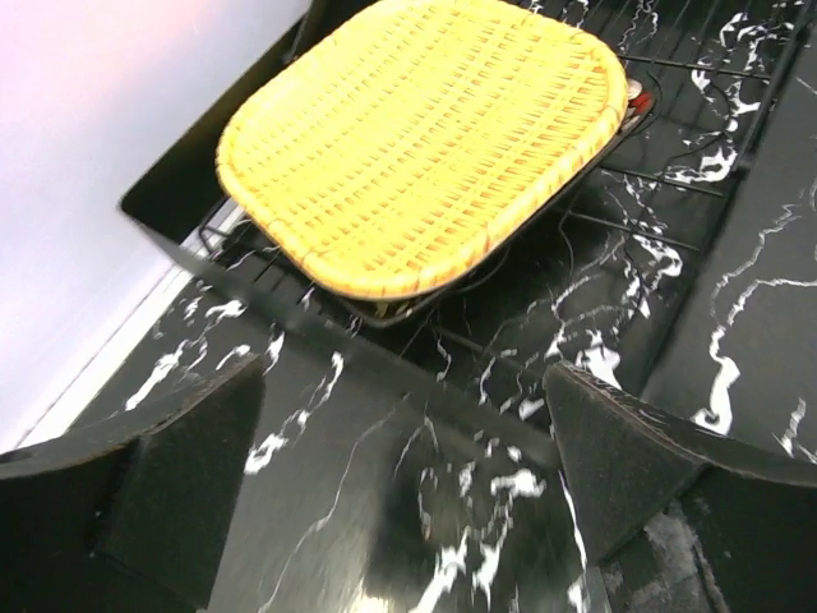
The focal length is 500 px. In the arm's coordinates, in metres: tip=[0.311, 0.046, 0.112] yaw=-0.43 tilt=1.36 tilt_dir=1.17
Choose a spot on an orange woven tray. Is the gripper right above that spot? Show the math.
Orange woven tray: at (398, 152)
Spot straight below the gripper: (441, 452)
Gap right in the picture ≈ -0.014 m
Gap up in the picture ≈ 0.156 m
Picture right, in the arm's axes = (cos(yaw), sin(yaw)) = (cos(-0.43), sin(-0.43)) = (0.909, -0.417)
Picture up, in the arm's axes = (-sin(yaw), cos(yaw)) = (0.417, 0.909)
Move = gap right × picture right + gap up × picture up = -0.014 × (0.909, -0.417) + 0.156 × (0.417, 0.909) = (0.052, 0.148) m
New position = tip + move = (0.311, 0.046) + (0.052, 0.148) = (0.363, 0.194) m
Distance to move = √(0.052² + 0.148²) = 0.157 m
Lined up (within 0.02 m)? 0.157 ≥ 0.02, so no
